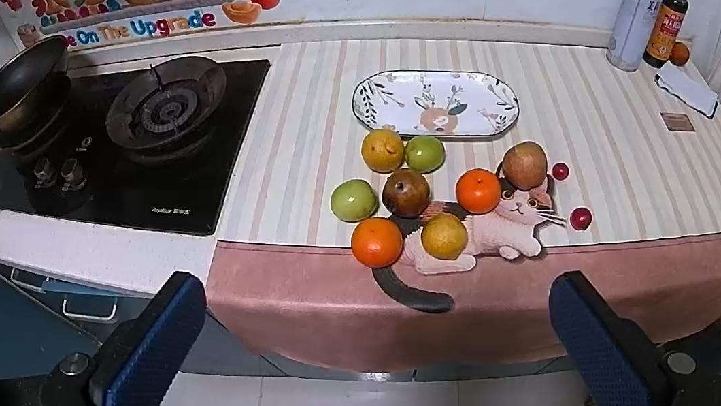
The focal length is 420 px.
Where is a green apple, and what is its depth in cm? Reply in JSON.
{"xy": [352, 200], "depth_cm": 54.7}
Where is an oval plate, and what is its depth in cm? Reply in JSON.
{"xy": [413, 102], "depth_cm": 71.8}
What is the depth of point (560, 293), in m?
0.10
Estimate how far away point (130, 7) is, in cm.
79.5
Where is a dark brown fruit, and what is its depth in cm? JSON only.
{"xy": [405, 194], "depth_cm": 53.9}
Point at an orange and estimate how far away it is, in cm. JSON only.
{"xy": [375, 240], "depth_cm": 50.4}
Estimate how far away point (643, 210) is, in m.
0.55
